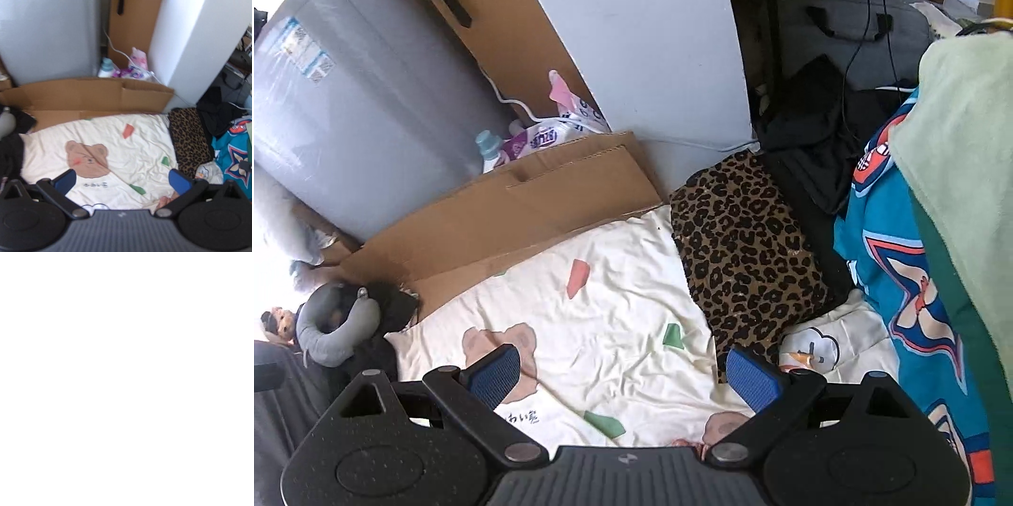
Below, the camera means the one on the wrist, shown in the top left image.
The estimated width of the brown bear at (87, 157) is 20.0 cm.
In camera coordinates, the brown bear at (87, 157) has a depth of 68.1 cm.
